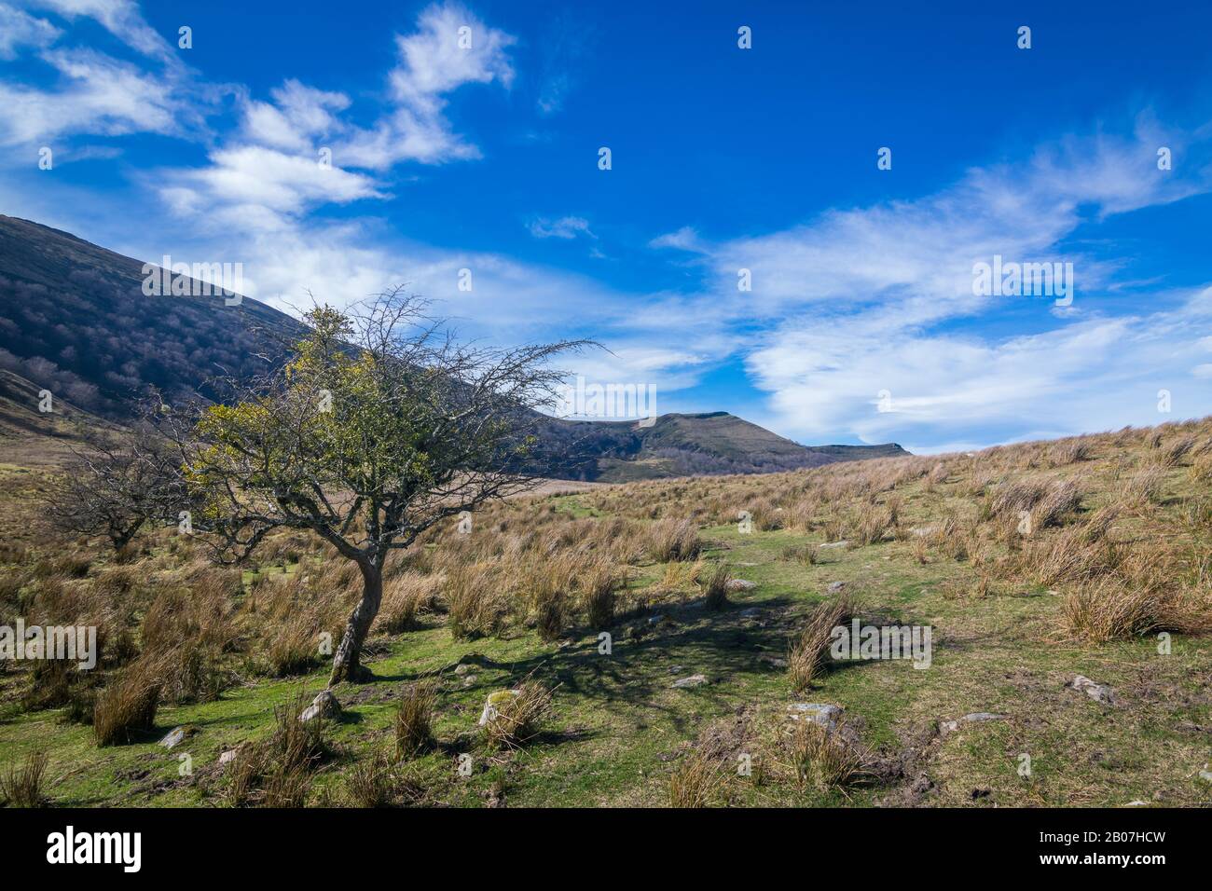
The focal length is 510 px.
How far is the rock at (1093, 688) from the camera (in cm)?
398.0
